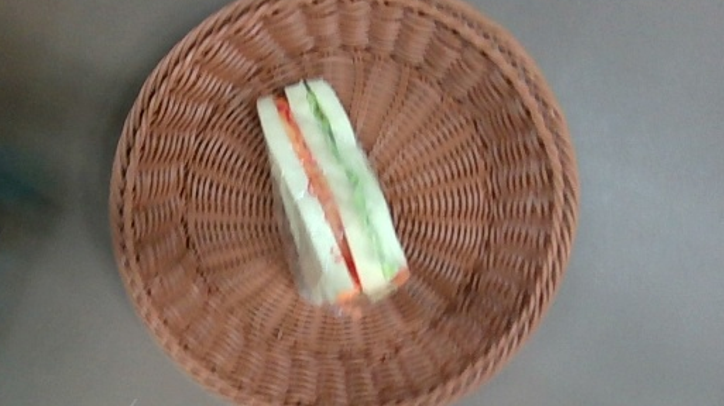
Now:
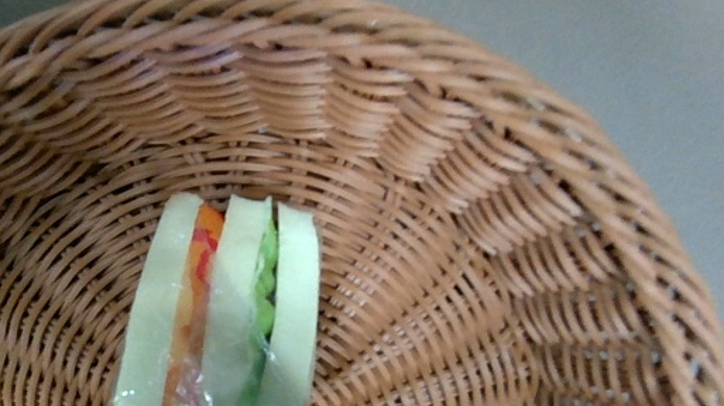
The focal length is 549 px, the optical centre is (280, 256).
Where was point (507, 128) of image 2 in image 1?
[385, 0]
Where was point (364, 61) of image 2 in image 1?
[313, 2]
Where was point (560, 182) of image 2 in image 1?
[419, 13]
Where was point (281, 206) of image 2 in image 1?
[307, 80]
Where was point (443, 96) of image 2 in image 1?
[352, 1]
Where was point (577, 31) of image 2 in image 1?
out of view
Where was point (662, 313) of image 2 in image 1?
[488, 49]
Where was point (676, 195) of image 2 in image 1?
out of view
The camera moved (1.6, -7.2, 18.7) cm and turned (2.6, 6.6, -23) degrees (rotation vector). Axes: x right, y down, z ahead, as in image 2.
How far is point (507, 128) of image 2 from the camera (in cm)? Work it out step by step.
In image 1: (385, 0)
Lens distortion: small
With the camera's turn undone = (385, 0) rotated by (-2.6, -6.6, 23) degrees = (403, 81)
Parallax in x = 403 - 507 = -104 px
Pixels from centre = 403 - 280 = 123 px
Depth = (focal length * move right - pixels from centre * move ahead) / parallax = (549 * 1.6 - 123 * 18.7) / (-104) = (878.4 - 2300.1) / (-104) = -1421.7 / (-104) = 13.7 cm
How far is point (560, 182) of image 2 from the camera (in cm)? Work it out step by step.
In image 1: (419, 13)
Lens distortion: small
With the camera's turn undone = (419, 13) rotated by (-2.6, -6.6, 23) degrees = (428, 106)
Parallax in x = 428 - 560 = -132 px
Pixels from centre = 428 - 280 = 148 px
Depth = (focal length * move right - pixels from centre * move ahead) / parallax = (549 * 1.6 - 148 * 18.7) / (-132) = (878.4 - 2767.6) / (-132) = -1889.2 / (-132) = 14.3 cm
